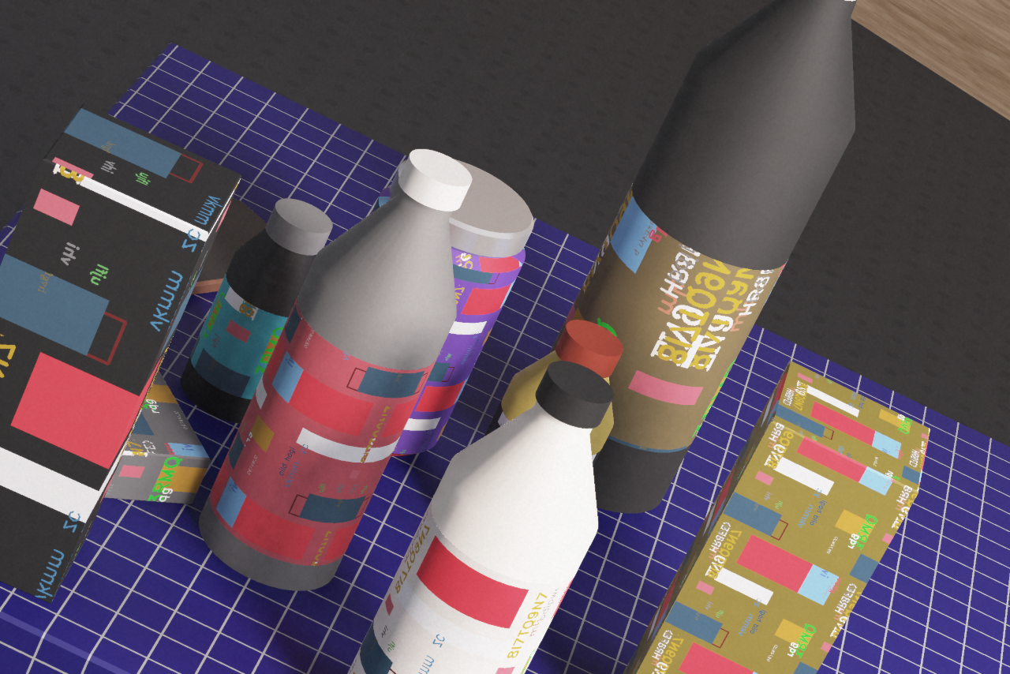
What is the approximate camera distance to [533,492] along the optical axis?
1348 mm

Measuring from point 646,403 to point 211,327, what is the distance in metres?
0.228

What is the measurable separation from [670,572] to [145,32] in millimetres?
1895

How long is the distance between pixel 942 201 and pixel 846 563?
2584 millimetres

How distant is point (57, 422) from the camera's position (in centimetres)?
137.9

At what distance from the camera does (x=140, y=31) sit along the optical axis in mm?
3444

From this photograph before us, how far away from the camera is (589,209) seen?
11.576 feet

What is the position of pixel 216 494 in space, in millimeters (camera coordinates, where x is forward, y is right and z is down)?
(1507, -133, 73)

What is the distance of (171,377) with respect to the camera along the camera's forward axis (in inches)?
63.97

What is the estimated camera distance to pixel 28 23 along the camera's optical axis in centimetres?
334.9

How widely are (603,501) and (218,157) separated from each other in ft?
1.081

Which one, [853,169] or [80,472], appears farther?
[853,169]

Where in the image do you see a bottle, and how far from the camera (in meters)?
(496, 541), 1.350 meters

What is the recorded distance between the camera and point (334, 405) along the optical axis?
1456 millimetres

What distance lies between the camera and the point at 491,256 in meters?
1.592

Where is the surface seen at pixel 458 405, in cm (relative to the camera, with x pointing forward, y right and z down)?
(172.2, -2.5, 3.6)

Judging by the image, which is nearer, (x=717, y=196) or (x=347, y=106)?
(x=717, y=196)

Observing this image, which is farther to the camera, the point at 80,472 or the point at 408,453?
the point at 408,453
